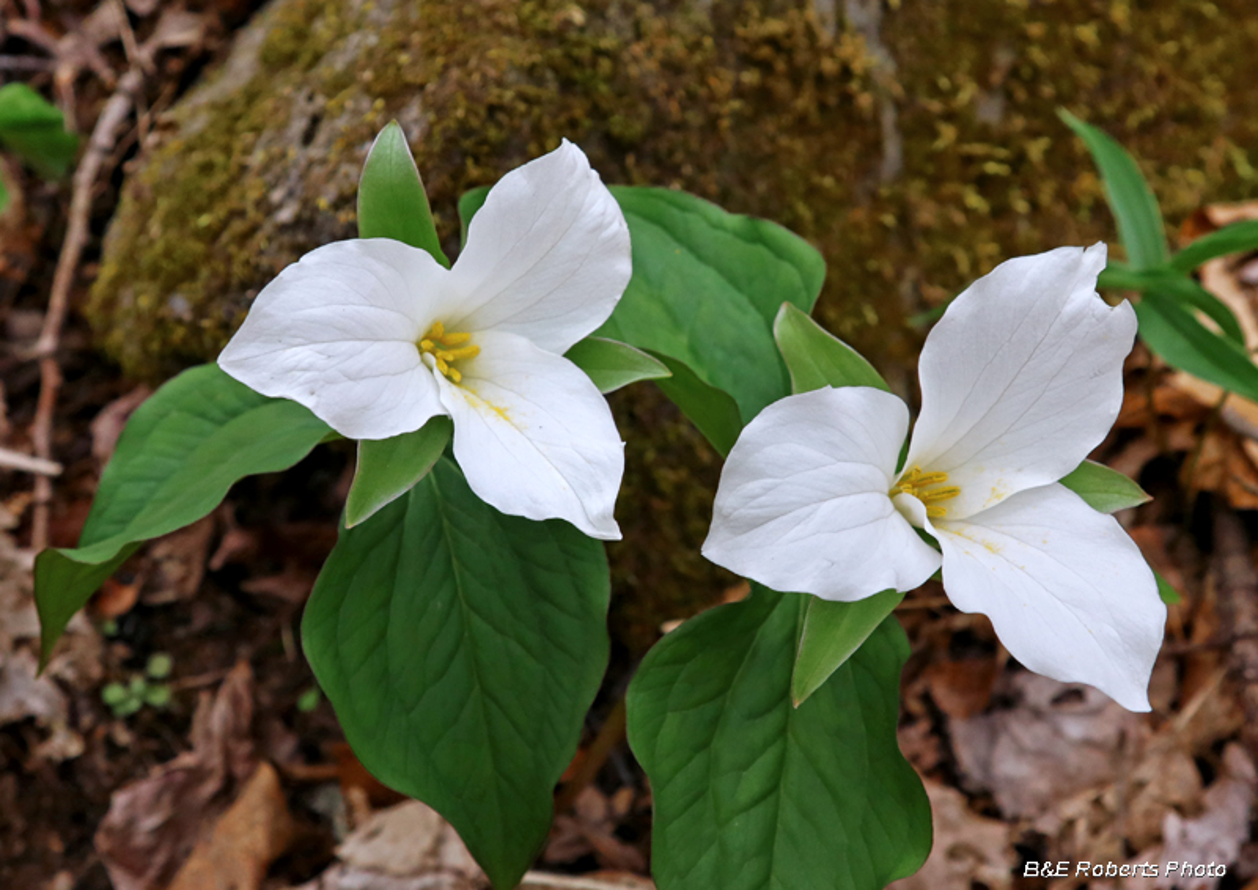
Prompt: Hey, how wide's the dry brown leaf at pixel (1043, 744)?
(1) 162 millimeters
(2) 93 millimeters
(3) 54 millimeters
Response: 3

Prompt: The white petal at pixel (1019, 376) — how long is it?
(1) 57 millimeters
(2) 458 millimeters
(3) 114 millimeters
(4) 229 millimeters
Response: 1

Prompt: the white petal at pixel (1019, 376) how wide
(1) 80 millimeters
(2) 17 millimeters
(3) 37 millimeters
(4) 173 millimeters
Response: 3

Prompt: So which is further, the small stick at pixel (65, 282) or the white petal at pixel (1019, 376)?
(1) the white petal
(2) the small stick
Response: 2

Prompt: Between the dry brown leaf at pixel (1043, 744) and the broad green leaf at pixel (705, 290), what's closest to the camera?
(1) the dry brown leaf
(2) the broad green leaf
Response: 2

